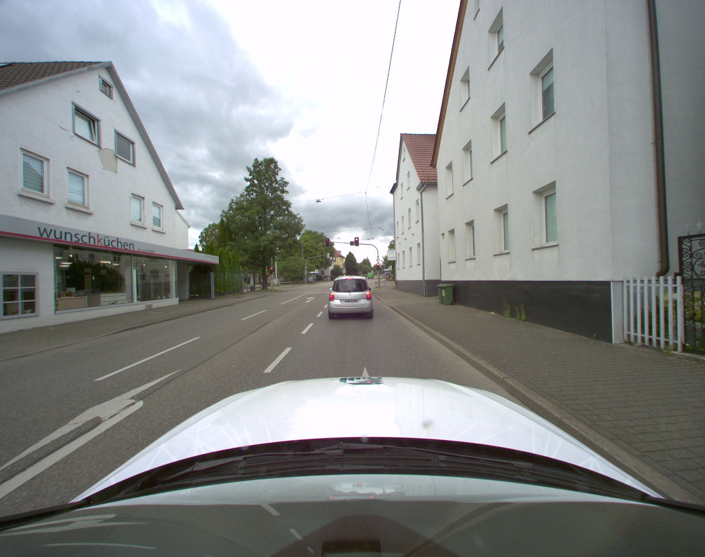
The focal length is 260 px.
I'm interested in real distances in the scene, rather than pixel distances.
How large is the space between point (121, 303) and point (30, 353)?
7.57 m

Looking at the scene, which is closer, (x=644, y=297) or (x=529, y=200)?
(x=644, y=297)

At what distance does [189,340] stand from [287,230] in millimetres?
28219

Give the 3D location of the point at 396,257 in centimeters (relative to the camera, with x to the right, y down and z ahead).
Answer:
(386, -191, 2589)

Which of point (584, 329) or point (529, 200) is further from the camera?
point (529, 200)

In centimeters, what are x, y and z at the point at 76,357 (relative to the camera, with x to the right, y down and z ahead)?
(-608, 172, 571)

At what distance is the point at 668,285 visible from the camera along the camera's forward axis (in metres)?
4.93

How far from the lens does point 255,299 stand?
21467mm

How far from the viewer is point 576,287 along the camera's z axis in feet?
18.6

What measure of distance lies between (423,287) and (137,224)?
16.4 metres

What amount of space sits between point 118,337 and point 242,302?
11.3m

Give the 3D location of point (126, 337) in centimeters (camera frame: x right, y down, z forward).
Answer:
(-684, 178, 782)

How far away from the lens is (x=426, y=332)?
6.94 m

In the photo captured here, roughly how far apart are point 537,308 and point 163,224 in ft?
62.3

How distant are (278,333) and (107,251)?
1051cm

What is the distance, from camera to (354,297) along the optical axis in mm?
9260

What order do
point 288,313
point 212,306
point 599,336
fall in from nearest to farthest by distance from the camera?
point 599,336 < point 288,313 < point 212,306

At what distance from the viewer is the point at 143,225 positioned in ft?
46.3

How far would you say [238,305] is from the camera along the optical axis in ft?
56.3

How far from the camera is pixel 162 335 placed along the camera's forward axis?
25.9 feet

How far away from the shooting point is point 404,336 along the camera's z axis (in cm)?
670

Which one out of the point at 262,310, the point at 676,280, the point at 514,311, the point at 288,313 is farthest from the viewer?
the point at 262,310

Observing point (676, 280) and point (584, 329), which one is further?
point (584, 329)
